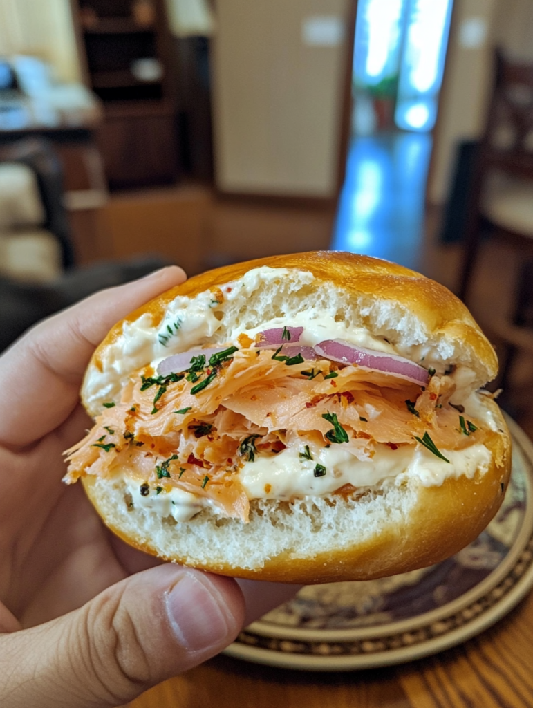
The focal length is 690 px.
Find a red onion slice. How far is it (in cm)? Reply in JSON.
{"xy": [372, 360], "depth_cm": 16.5}
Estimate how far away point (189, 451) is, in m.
0.17
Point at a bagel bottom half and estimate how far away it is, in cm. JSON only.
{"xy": [319, 527], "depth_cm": 16.8}
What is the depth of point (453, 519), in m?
0.16
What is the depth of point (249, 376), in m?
0.17
